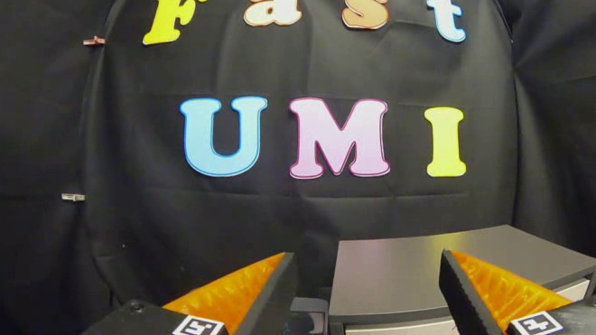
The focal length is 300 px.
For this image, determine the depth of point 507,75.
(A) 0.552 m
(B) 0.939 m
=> (B) 0.939 m
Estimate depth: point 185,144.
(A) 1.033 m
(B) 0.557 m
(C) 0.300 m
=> (A) 1.033 m
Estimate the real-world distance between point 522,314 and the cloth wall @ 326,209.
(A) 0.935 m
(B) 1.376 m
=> (A) 0.935 m
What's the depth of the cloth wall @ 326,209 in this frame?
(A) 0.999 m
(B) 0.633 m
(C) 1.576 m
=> (A) 0.999 m
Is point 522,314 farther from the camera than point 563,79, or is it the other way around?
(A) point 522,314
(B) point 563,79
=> (B) point 563,79
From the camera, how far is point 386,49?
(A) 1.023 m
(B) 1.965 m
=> (A) 1.023 m
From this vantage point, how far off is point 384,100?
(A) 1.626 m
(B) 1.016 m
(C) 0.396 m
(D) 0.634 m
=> (B) 1.016 m
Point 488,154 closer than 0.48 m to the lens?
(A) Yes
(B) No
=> (B) No
